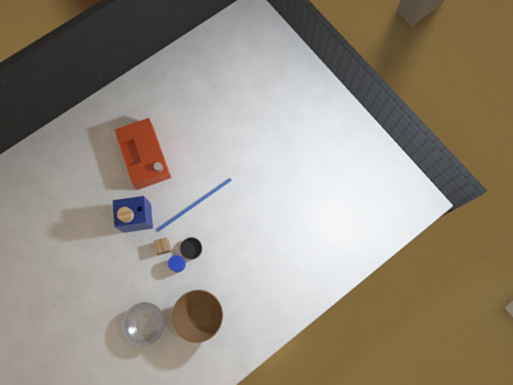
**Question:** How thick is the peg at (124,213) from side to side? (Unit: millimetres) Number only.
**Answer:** 33

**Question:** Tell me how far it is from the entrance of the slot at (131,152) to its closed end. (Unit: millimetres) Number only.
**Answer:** 15

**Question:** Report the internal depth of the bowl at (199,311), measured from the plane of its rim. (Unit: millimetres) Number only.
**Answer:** 58

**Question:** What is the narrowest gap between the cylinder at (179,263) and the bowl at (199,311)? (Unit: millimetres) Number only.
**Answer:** 61

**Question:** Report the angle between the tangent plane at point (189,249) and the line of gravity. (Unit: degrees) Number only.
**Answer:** 90

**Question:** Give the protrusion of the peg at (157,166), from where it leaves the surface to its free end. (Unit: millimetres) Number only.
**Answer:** 17

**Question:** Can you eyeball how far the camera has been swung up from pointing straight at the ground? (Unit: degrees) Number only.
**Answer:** 15

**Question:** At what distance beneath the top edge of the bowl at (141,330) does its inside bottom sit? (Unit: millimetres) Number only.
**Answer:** 26

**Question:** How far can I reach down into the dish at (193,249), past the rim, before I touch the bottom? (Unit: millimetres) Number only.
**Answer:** 17

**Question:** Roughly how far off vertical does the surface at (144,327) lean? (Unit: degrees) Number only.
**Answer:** 90

